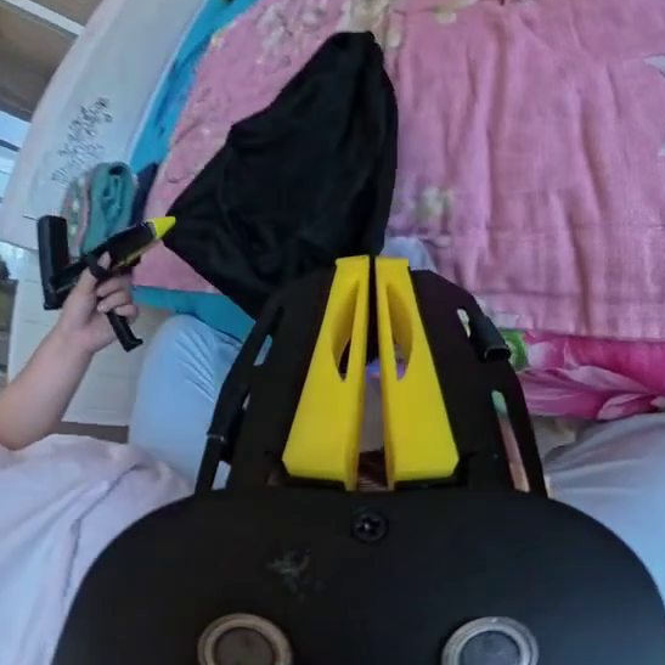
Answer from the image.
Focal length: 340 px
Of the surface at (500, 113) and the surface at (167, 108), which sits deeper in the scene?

The surface at (167, 108)

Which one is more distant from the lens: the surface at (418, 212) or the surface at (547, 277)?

The surface at (418, 212)

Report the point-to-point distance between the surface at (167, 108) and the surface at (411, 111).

1.190 m

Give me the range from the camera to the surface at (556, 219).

0.162 m

